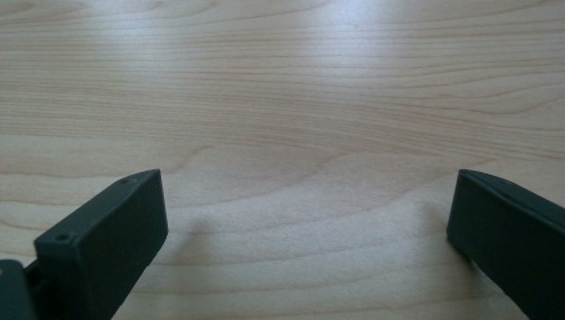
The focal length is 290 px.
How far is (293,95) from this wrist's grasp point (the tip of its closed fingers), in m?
0.039

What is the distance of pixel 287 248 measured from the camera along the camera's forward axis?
0.097 metres

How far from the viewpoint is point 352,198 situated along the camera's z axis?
10.4 centimetres

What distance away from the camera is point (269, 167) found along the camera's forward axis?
11.2 centimetres

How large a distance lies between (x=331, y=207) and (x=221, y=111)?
0.063m

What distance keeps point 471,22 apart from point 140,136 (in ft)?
0.544

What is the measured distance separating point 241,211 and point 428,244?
0.064m

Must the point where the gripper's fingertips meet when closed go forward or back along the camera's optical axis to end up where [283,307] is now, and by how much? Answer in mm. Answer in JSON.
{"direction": "back", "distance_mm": 24}

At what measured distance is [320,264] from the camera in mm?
94

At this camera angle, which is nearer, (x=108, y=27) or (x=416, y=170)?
(x=416, y=170)

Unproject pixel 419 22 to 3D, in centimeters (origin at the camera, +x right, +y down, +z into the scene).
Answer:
(6.9, -6.9, 14.5)

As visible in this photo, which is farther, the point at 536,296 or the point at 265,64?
the point at 265,64

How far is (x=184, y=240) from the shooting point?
0.330 ft

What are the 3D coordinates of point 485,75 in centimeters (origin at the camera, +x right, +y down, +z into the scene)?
(8.9, -3.7, 12.6)

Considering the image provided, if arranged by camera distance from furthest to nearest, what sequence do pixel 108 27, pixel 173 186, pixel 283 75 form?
pixel 108 27
pixel 283 75
pixel 173 186

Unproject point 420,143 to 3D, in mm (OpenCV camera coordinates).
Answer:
(54, -6, 112)

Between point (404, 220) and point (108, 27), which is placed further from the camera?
point (108, 27)

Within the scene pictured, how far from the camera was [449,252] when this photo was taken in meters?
0.092

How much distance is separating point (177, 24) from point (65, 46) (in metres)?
0.062

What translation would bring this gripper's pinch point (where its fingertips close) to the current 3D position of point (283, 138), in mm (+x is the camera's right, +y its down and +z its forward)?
(-8, -15, 5)

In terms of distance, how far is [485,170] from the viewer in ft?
0.344

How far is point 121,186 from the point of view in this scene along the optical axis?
7.3 cm

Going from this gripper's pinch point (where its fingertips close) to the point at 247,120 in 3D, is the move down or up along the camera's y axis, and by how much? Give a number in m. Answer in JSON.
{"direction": "up", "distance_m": 0.023}

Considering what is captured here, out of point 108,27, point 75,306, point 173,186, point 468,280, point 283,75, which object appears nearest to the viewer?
point 75,306

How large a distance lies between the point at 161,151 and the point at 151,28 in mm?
83

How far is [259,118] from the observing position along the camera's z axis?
12.4 cm

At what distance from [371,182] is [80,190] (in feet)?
0.368
